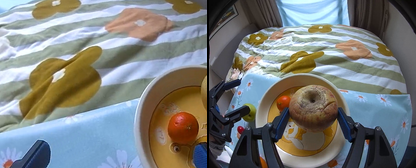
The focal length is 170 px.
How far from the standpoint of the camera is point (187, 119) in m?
0.166

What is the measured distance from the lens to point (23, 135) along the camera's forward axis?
0.671 ft

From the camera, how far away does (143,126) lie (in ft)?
0.580

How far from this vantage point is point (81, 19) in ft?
2.376

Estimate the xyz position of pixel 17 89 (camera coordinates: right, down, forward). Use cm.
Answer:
(-28.3, 1.4, 50.7)

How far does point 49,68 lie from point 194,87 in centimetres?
44.6

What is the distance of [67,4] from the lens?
81.1 cm

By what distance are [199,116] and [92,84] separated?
32.3 cm

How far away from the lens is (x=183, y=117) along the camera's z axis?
167mm

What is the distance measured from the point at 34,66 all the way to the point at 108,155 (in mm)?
473

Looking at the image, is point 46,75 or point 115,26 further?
point 115,26

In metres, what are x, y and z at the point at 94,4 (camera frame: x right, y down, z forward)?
(-0.053, -0.404, 0.803)

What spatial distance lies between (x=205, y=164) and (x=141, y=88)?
394 millimetres

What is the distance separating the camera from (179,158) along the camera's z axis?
166 millimetres

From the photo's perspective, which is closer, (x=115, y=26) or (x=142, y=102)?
(x=142, y=102)

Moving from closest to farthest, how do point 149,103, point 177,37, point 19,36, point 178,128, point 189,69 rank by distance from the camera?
point 178,128 < point 149,103 < point 189,69 < point 177,37 < point 19,36

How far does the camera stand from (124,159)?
17.9cm

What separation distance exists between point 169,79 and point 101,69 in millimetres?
308

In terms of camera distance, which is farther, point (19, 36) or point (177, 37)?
point (19, 36)

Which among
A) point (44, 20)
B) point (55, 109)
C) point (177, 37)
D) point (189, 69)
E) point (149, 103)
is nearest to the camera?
point (149, 103)

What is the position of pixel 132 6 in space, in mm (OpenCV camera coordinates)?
(136, -393, 789)

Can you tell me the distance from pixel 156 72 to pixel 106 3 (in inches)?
20.04

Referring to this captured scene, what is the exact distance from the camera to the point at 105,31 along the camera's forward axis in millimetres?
659
